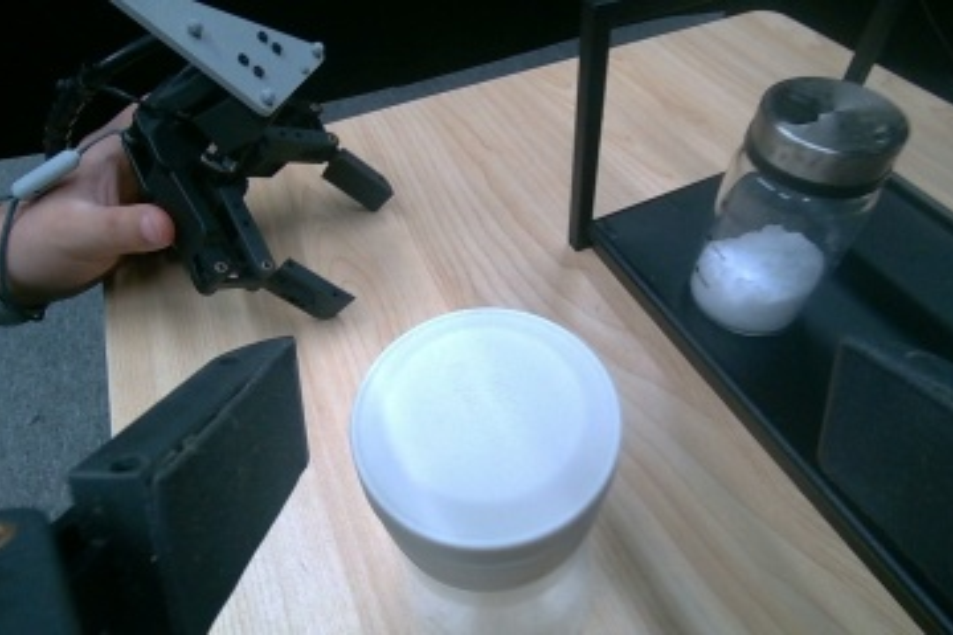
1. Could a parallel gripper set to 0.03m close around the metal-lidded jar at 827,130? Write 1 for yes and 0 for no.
0
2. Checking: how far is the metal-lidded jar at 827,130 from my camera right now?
22.2cm
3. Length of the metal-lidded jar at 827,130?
11.9cm
